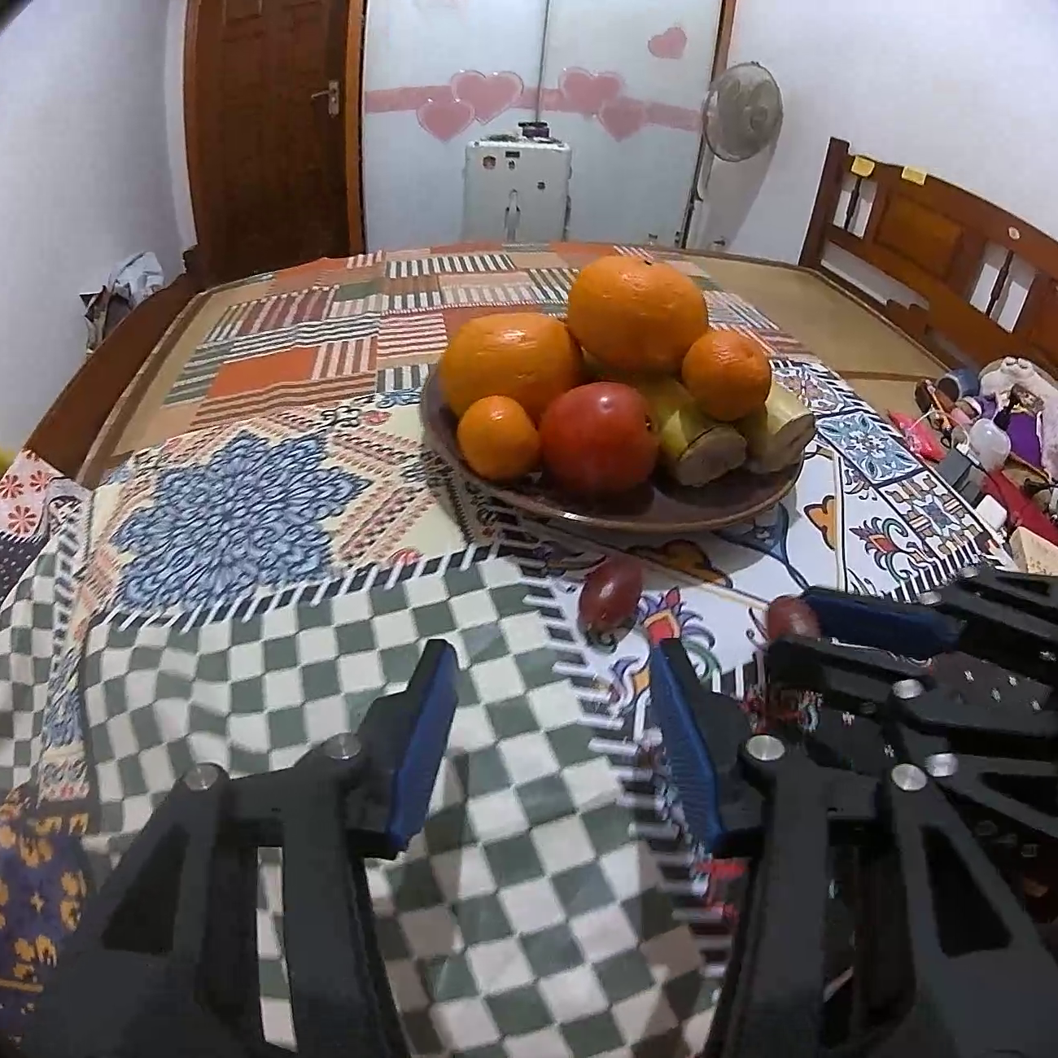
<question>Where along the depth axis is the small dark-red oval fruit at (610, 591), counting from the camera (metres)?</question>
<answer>Relative to the camera, the small dark-red oval fruit at (610, 591) sits at a depth of 0.171 metres.</answer>
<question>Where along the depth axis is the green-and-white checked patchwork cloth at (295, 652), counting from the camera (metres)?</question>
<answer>Relative to the camera, the green-and-white checked patchwork cloth at (295, 652) sits at a depth of 0.159 metres.</answer>
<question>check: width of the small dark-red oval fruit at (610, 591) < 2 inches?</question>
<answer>Yes.</answer>
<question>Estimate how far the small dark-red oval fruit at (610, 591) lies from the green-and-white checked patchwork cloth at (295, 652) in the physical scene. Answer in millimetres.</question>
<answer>The green-and-white checked patchwork cloth at (295, 652) and the small dark-red oval fruit at (610, 591) sit about 115 millimetres from each other.</answer>
